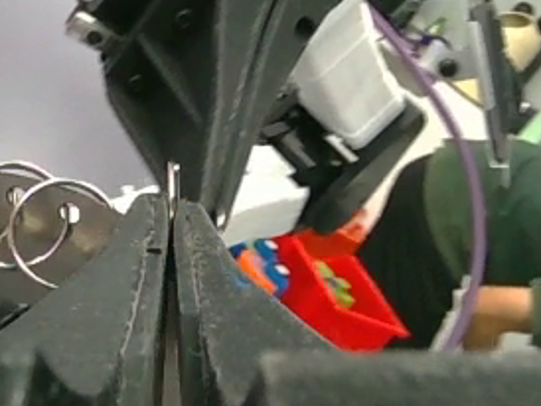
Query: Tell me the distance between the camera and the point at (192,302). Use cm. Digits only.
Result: 9.3
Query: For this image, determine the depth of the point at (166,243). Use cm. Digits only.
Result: 11.6
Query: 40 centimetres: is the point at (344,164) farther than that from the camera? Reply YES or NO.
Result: YES.
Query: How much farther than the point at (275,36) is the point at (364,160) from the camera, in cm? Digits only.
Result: 33.7
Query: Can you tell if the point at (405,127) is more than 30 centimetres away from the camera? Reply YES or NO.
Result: YES.
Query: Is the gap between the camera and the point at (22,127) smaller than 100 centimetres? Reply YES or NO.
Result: YES.
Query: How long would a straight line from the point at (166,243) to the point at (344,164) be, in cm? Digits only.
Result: 48.1
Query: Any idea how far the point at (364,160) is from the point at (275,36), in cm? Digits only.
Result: 34.5
